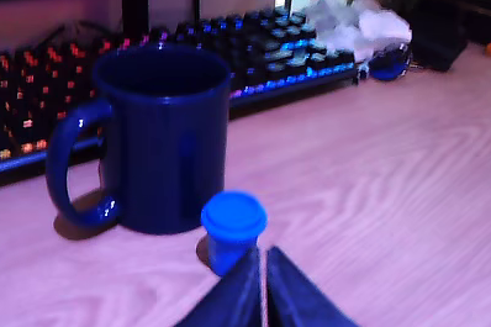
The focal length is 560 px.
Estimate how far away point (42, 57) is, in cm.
45.6
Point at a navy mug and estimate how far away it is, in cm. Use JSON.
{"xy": [159, 137], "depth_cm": 30.9}
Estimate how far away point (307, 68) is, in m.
0.51
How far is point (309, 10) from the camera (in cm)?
65.9
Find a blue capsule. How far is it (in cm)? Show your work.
Location: (233, 228)
Opposite edges: (209, 246), (256, 199)
Apparent size = sqrt((256 - 209)^2 + (246 - 199)^2) = 66 px
True size: about 3.7 cm
Depth = focal length * true size / apparent size = 560 * 3.7 / 66 = 31.4 cm
